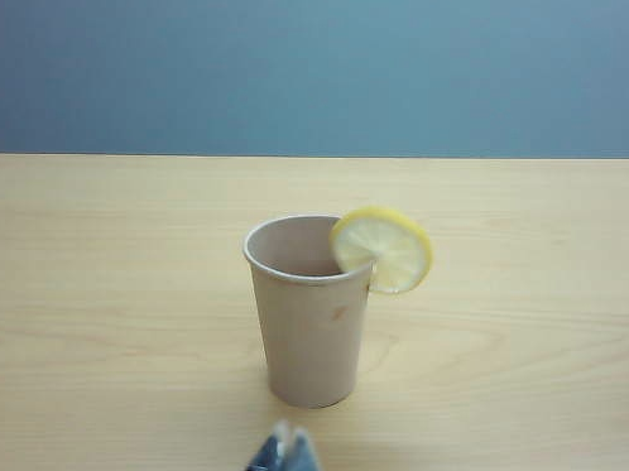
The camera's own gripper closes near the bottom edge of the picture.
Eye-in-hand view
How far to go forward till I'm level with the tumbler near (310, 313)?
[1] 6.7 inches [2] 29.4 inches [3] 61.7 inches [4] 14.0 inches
[1] 6.7 inches
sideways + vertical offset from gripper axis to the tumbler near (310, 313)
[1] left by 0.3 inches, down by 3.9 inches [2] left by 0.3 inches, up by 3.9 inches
[1] left by 0.3 inches, down by 3.9 inches
